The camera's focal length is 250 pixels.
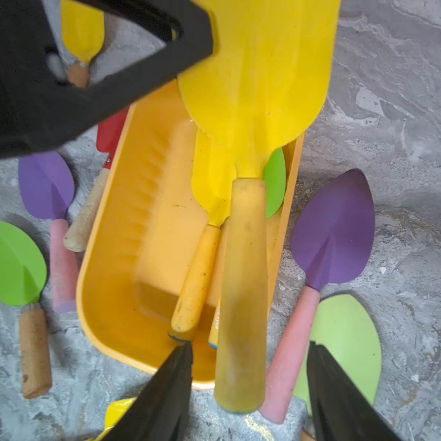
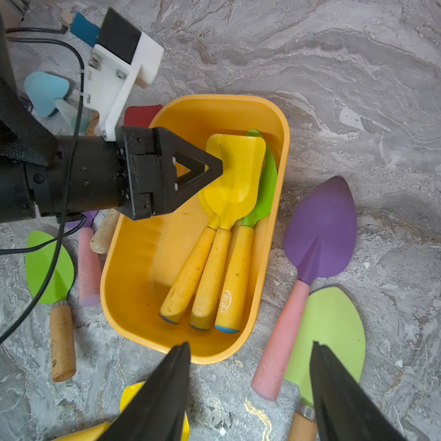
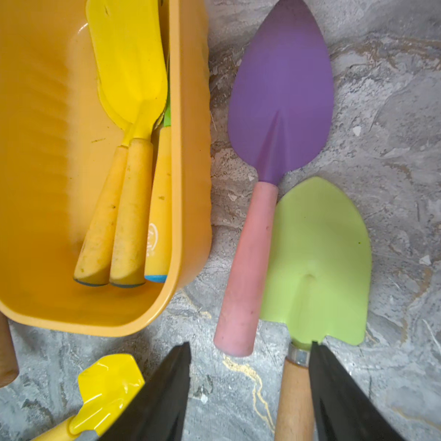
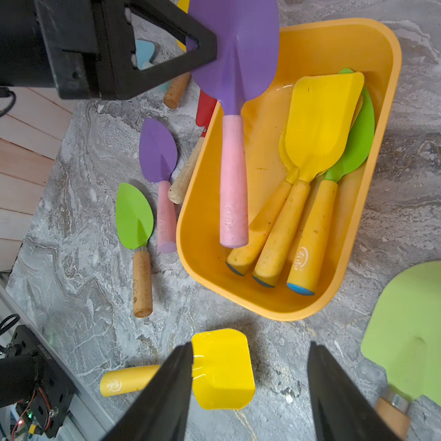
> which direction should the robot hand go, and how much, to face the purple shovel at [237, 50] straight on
left 0.013 m, then up 0.110 m
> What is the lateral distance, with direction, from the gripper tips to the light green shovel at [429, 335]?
right 0.139 m
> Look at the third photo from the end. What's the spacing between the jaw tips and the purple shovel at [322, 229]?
roughly 0.193 m
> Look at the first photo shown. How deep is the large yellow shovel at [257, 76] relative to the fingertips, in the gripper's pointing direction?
roughly 0.071 m
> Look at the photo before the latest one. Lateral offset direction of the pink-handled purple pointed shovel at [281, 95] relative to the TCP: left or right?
right
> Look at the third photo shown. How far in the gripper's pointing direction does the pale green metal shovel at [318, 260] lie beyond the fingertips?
roughly 0.076 m
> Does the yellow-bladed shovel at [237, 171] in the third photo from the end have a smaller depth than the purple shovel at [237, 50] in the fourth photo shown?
no
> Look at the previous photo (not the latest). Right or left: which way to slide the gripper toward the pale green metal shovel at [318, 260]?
right
